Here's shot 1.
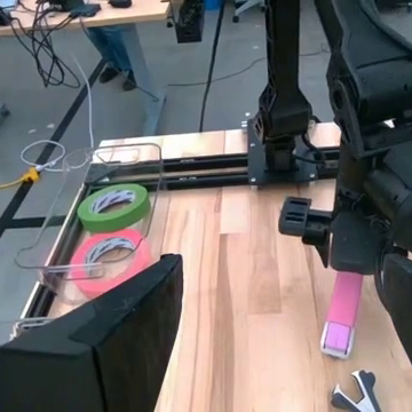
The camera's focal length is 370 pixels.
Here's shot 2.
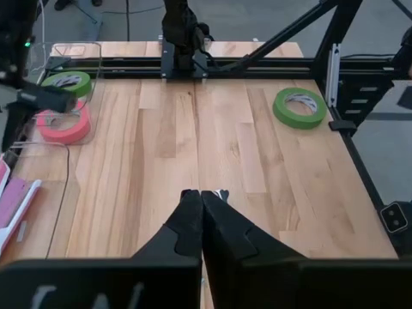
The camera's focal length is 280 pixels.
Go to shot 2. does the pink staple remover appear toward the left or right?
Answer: left
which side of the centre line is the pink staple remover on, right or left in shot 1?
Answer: right
